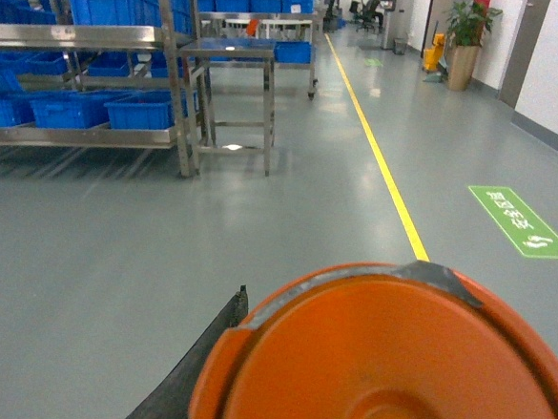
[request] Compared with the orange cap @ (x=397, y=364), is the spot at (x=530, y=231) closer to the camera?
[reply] no
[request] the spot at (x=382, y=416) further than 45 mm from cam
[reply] yes
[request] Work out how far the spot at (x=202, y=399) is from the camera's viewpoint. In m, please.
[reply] approximately 0.082 m
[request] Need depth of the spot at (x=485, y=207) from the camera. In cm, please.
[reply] approximately 223.8 cm
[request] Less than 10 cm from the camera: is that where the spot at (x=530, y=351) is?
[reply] yes
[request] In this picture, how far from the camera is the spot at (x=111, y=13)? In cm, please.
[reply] approximately 194.8 cm
